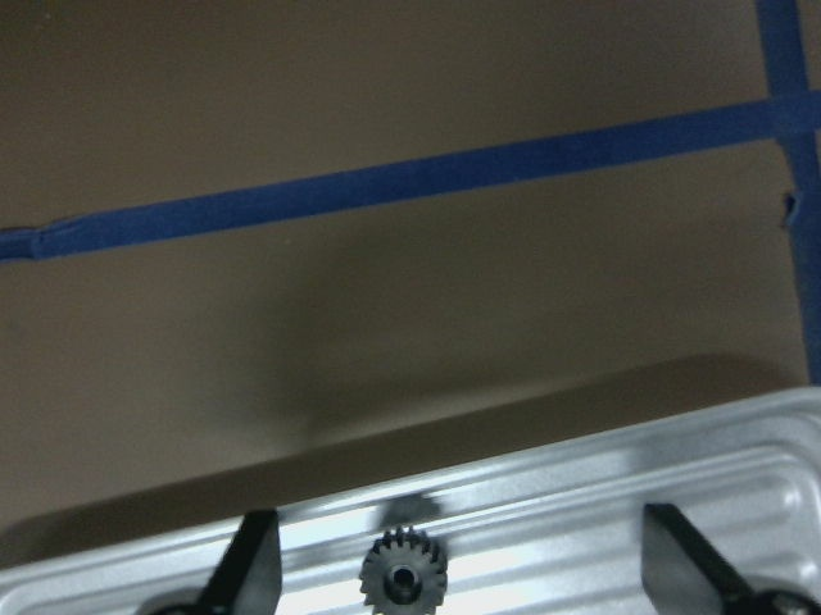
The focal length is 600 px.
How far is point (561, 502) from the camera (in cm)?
15.4
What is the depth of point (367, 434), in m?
0.158
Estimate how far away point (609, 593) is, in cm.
15.3
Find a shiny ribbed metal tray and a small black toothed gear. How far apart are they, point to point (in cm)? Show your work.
Shiny ribbed metal tray: at (536, 524), depth ≈ 15.4 cm
Small black toothed gear: at (403, 575), depth ≈ 15.1 cm
Difference across the image ≈ 3.6 cm
Depth difference = 15.4 - 15.1 = 0.3 cm
Total distance = √(difference across the image² + depth difference²) = √(3.6² + 0.3²) = 3.6 cm
